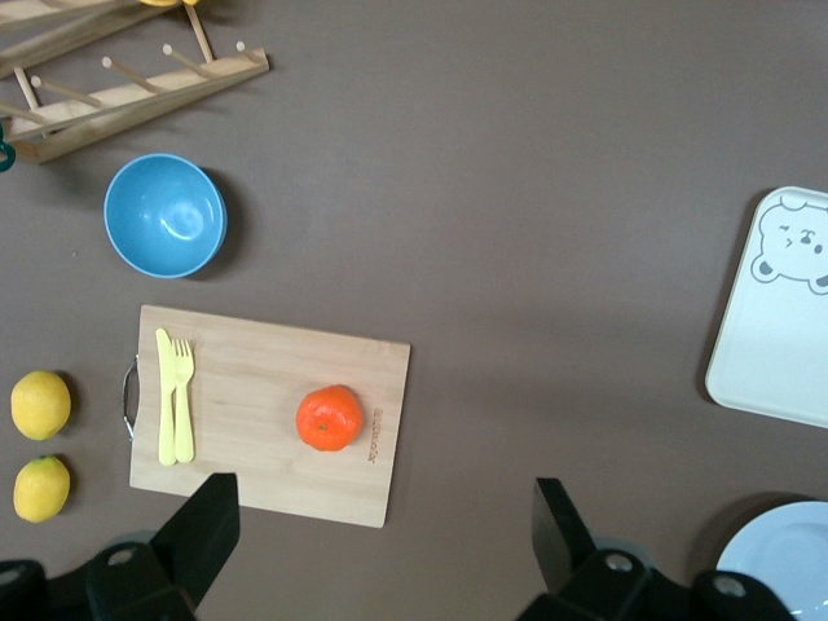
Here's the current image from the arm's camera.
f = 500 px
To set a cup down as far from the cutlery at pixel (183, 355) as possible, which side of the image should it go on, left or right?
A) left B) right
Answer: B
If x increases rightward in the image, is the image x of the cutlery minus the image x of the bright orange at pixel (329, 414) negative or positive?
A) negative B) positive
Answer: A
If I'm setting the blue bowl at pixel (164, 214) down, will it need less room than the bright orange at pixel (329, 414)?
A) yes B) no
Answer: B
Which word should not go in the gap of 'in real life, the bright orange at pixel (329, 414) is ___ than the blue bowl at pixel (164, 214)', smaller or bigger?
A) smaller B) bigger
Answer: B
